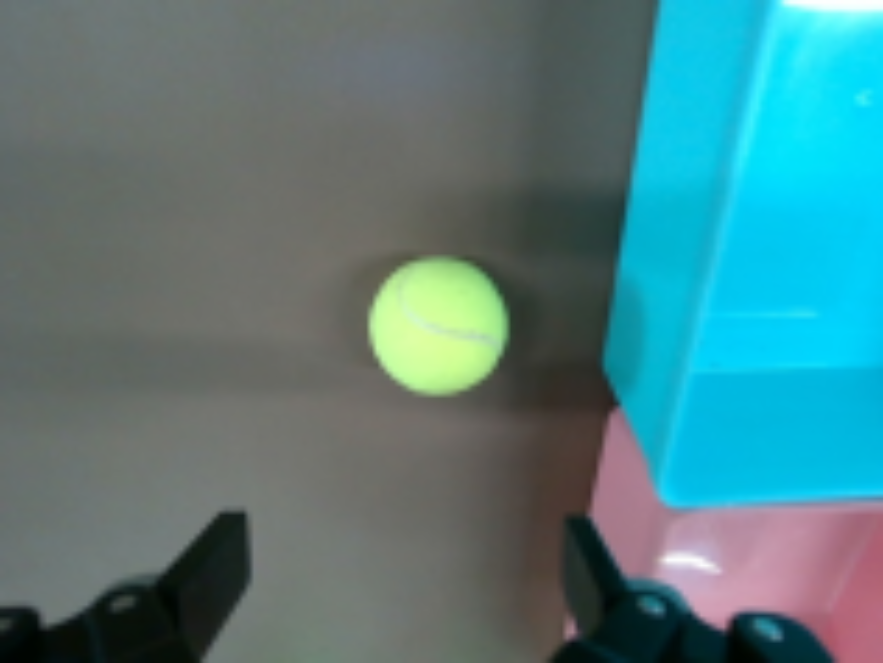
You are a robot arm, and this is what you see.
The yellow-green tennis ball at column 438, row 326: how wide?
6.8 centimetres
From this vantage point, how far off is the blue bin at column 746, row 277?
30.7 centimetres
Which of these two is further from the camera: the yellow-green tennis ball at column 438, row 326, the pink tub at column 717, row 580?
the pink tub
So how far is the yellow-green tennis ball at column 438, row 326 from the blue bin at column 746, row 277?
19.0 centimetres
